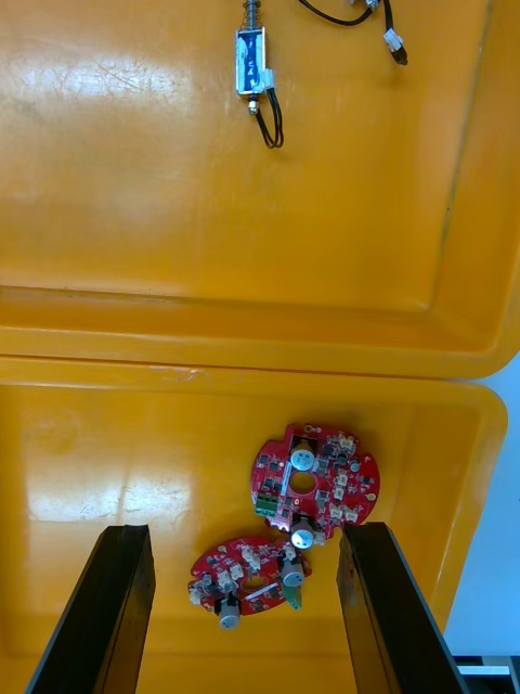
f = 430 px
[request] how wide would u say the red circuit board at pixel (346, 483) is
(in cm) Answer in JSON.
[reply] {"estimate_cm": 9.1}
